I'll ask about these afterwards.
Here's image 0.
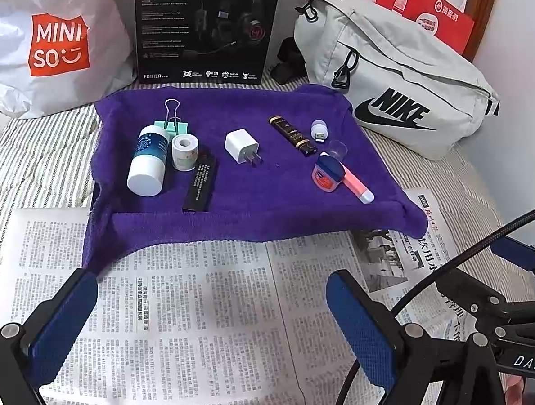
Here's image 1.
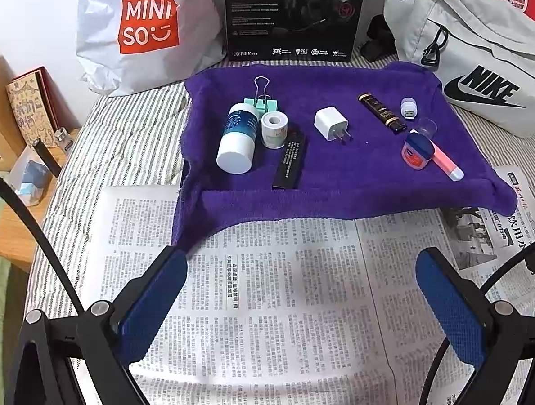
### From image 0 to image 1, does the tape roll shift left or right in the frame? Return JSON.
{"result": "right"}

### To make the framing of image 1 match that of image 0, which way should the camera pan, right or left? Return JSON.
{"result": "right"}

